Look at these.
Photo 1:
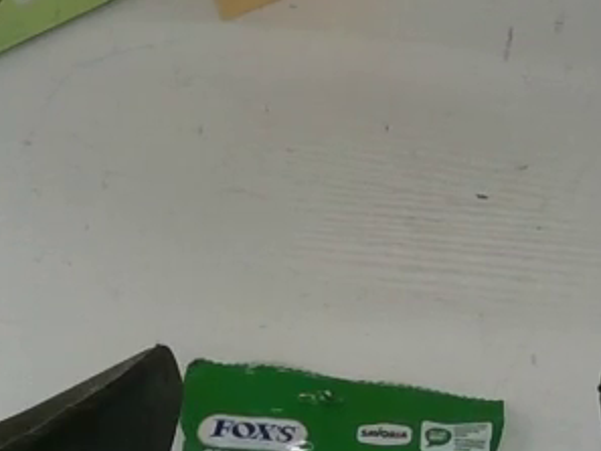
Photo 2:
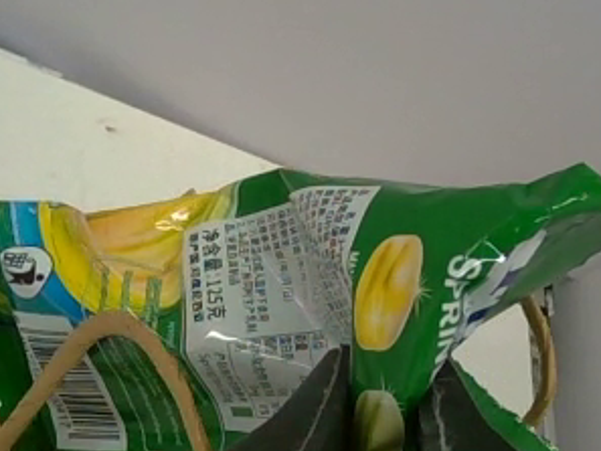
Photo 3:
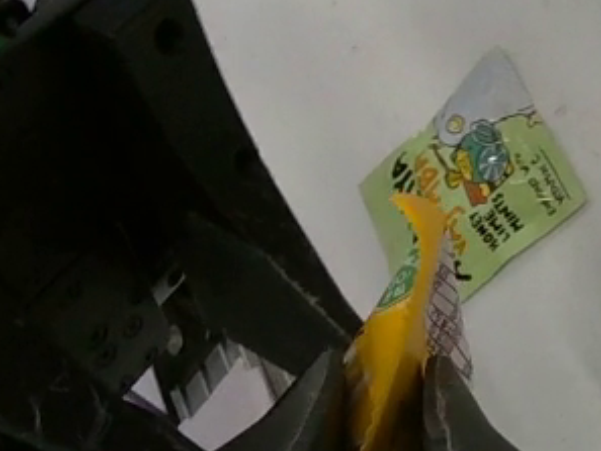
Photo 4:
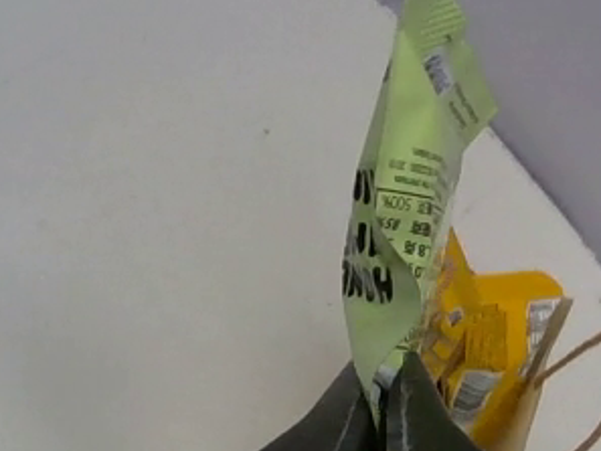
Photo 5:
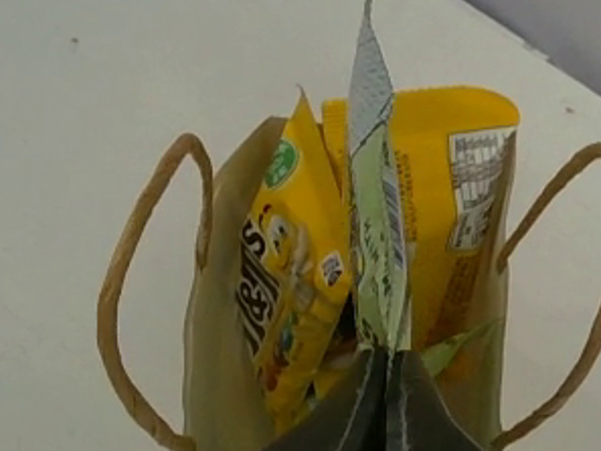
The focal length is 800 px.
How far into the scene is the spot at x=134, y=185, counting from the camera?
18.7 in, roughly.

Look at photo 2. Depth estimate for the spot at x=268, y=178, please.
Roughly 6.5 in.

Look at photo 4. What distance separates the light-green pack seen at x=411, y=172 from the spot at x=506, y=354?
They're about 10.7 in apart.

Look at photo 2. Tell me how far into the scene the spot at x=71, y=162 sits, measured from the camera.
That's 18.5 in.

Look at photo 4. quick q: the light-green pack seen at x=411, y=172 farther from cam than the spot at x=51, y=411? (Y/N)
N.

